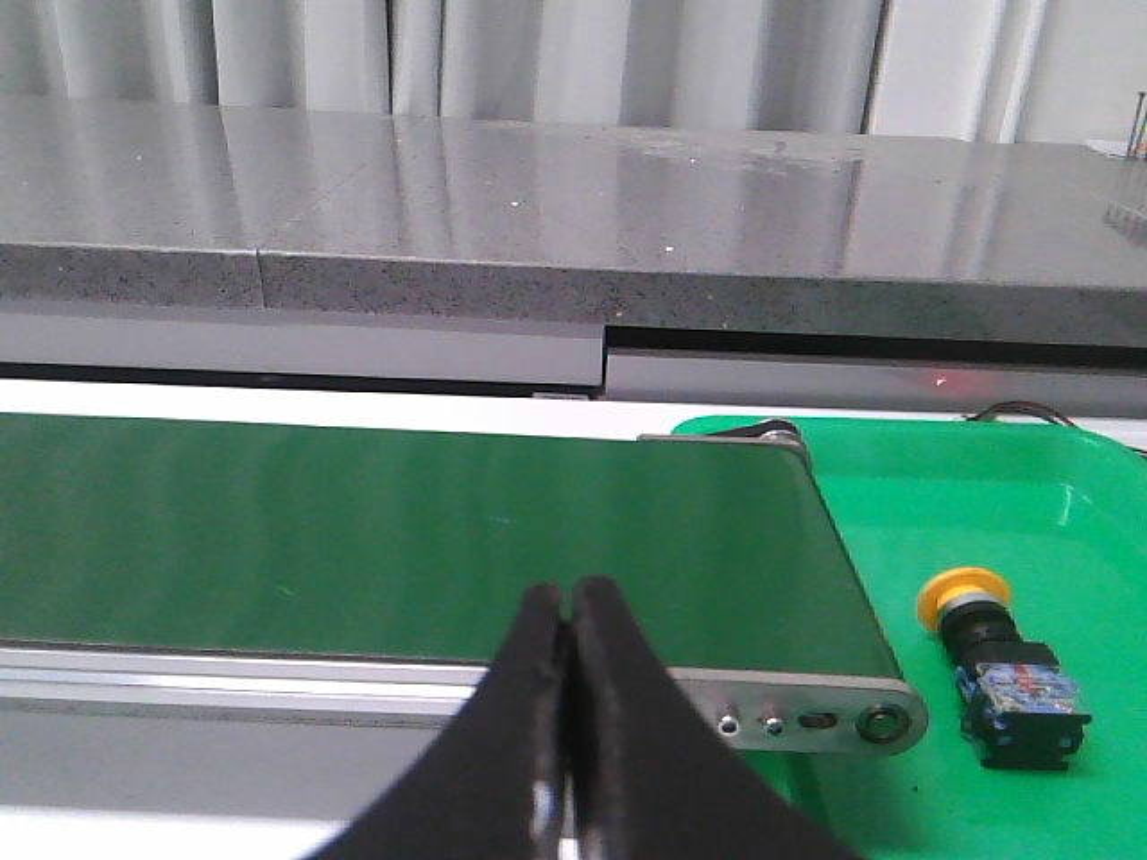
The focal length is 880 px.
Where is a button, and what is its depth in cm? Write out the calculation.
Position in the image: (1000, 660)
Edges: (959, 693), (1048, 648)
Apparent span = √((1048 - 959)² + (693 - 648)²) = 100 px
Real span ≈ 3.7 cm
Depth = focal length · real span / apparent span = 880 · 3.7 / 100 = 32.6 cm
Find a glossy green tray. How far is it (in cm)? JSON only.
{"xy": [1004, 520], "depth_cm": 48.5}
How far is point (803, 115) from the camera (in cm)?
112.0
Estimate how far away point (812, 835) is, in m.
0.062
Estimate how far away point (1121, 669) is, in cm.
38.1
